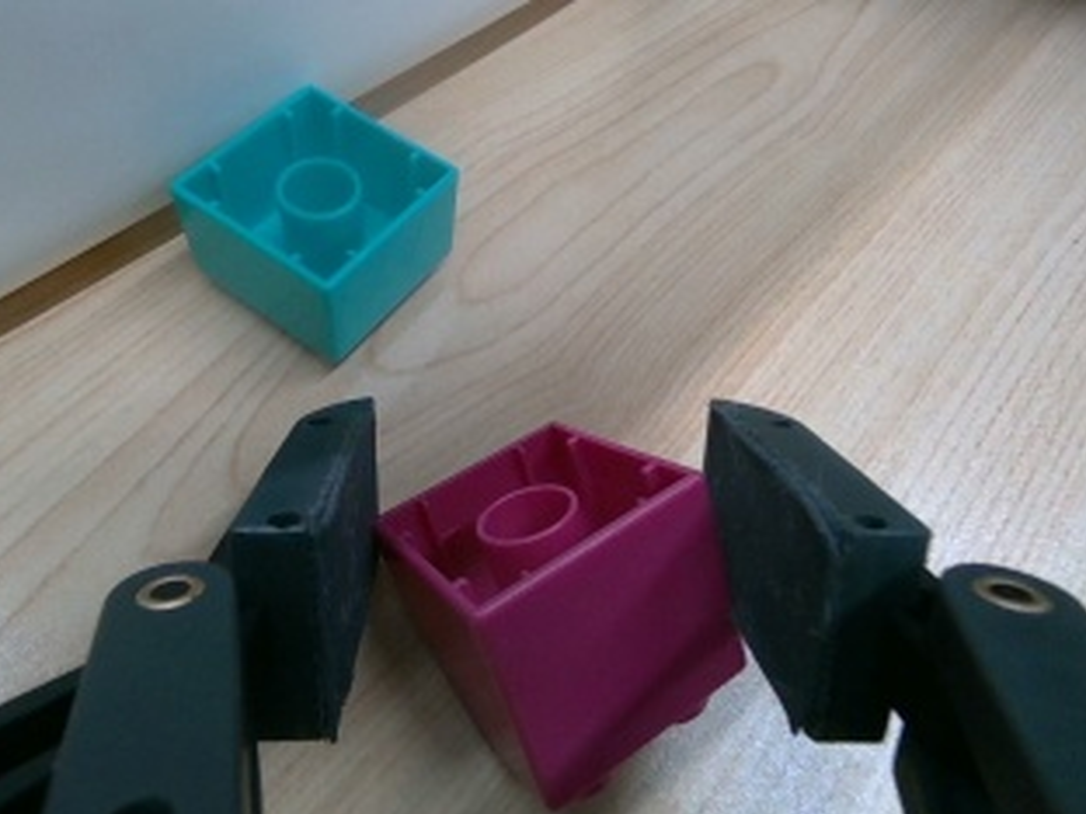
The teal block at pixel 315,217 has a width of 3.6 cm.
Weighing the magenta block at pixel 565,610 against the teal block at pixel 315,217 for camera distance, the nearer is the magenta block.
